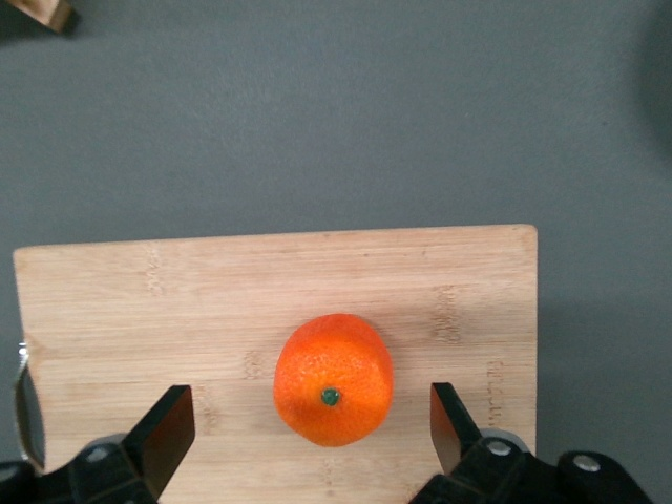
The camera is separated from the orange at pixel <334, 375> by 20.4 cm.
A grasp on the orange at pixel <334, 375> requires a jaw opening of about 6.3 cm.
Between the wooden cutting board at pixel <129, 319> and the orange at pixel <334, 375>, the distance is 14.6 cm.
